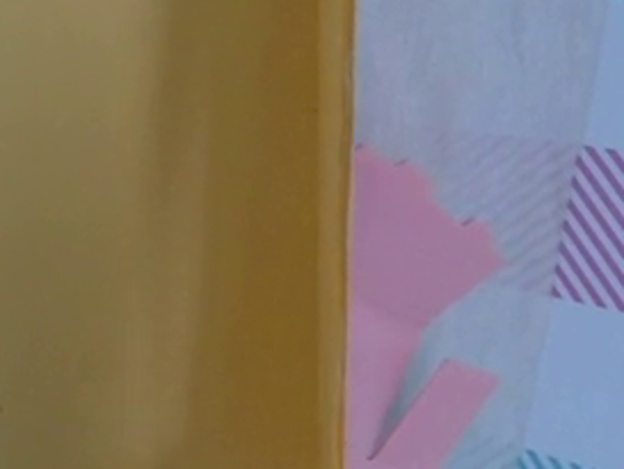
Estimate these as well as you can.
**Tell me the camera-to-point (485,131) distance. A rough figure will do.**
Looks like 381 millimeters.

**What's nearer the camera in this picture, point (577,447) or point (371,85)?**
Point (371,85), by the look of it.

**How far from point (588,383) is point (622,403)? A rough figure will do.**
Around 21 millimeters.

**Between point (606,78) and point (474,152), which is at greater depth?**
Point (606,78), it's more distant.

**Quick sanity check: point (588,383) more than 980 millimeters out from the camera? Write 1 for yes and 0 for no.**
0

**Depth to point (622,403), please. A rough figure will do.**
That's 488 millimeters.

